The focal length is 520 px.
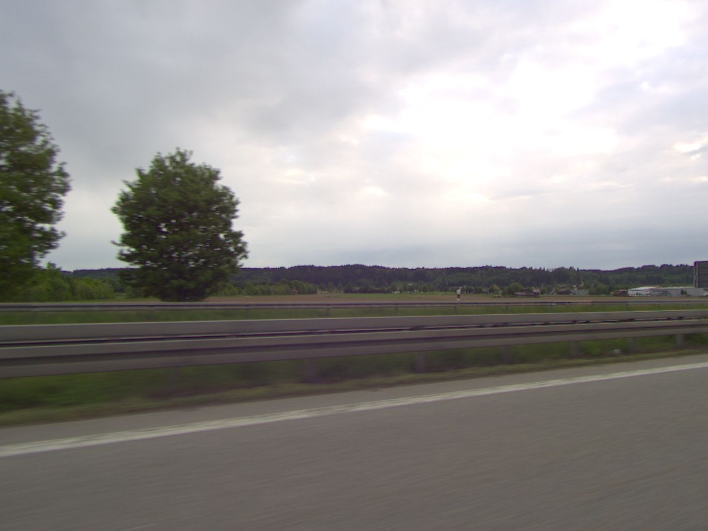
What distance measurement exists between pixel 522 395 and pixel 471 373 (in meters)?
1.50

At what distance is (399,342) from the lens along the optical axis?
8033 millimetres

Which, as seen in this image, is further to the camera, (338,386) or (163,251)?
(163,251)

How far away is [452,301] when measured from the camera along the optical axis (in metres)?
28.7

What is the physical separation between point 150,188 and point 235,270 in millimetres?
5685

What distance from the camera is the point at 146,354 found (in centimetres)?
621

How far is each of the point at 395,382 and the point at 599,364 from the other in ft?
15.4

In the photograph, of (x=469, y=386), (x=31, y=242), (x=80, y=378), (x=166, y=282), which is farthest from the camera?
(x=166, y=282)

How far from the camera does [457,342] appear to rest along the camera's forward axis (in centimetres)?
857

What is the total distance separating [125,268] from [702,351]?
82.9ft

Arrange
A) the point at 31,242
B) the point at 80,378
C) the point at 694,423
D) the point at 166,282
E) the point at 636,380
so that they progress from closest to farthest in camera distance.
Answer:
1. the point at 694,423
2. the point at 80,378
3. the point at 636,380
4. the point at 31,242
5. the point at 166,282

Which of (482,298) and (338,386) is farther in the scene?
(482,298)

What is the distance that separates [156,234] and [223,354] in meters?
20.5

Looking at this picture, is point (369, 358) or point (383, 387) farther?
point (369, 358)

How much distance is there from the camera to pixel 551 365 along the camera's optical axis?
9185mm

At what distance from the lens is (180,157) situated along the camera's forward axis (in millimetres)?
28033

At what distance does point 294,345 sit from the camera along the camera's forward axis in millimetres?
7220

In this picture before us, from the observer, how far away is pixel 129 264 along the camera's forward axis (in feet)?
92.4

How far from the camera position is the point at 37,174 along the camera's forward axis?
2549 cm

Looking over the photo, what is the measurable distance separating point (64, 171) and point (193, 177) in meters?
6.13

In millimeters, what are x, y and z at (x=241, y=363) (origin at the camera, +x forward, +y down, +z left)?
(7692, 1395, 1659)

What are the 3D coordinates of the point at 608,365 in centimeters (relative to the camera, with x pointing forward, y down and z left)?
(945, 174, -463)

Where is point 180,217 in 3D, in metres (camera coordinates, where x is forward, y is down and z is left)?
(25.99, -2.25, 8.58)
